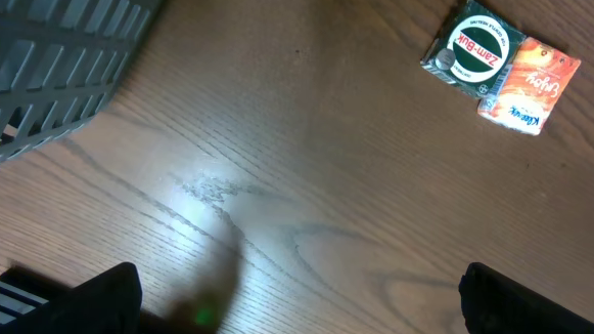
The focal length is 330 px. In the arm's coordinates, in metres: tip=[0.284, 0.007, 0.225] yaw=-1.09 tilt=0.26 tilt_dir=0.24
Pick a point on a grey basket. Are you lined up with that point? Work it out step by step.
Grey basket: pixel (57, 30)
Going straight down, the gripper lands at: (282, 151)
Offset right in the picture: about -0.114 m
Offset up in the picture: about 0.084 m
Picture right, in the arm's axes = (cos(yaw), sin(yaw)) = (cos(-1.09), sin(-1.09)) = (0.462, -0.887)
Picture up, in the arm's axes = (-sin(yaw), cos(yaw)) = (0.887, 0.462)
Move = offset right * picture right + offset up * picture up = -0.114 * (0.462, -0.887) + 0.084 * (0.887, 0.462) = (0.022, 0.140) m
New position = tip + move = (0.284, 0.007) + (0.022, 0.140) = (0.306, 0.147) m
Length of the move = sqrt(0.022^2 + 0.140^2) = 0.142 m
Lined up (within 0.02 m)? 0.142 >= 0.02, so no
